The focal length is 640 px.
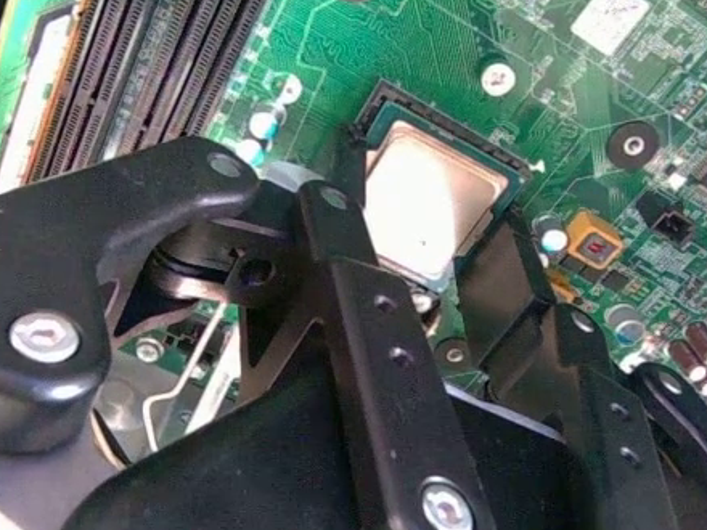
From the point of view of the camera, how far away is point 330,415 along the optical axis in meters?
0.076

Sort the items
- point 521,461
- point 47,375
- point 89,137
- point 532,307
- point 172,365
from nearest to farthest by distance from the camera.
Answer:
1. point 47,375
2. point 521,461
3. point 532,307
4. point 89,137
5. point 172,365

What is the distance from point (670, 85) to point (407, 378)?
0.340ft

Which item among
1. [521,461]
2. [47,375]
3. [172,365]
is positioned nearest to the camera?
[47,375]

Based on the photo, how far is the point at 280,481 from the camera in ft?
0.215

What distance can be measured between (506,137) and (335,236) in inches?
2.56

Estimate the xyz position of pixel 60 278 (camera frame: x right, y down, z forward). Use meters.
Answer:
(-0.033, 0.001, 0.072)

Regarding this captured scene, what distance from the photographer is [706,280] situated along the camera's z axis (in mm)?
166

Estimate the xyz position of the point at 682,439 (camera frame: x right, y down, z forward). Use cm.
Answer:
(5.7, 3.0, 10.8)

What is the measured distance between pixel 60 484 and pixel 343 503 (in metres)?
0.028

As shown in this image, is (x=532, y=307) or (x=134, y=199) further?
(x=532, y=307)

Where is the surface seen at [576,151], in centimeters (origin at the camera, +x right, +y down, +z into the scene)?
(5.3, -2.7, 14.8)

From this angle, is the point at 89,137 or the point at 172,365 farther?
the point at 172,365

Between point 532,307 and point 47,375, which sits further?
point 532,307

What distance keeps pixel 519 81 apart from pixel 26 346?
115 mm

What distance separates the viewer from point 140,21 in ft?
0.438

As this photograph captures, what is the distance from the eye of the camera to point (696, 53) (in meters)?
0.134

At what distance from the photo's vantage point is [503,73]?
0.137 metres

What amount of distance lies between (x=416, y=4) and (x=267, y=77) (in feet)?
0.121

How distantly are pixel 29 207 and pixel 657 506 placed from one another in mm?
87

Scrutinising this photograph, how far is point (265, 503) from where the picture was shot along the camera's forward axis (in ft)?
0.205

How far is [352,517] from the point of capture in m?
0.066

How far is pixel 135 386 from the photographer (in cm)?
21.0
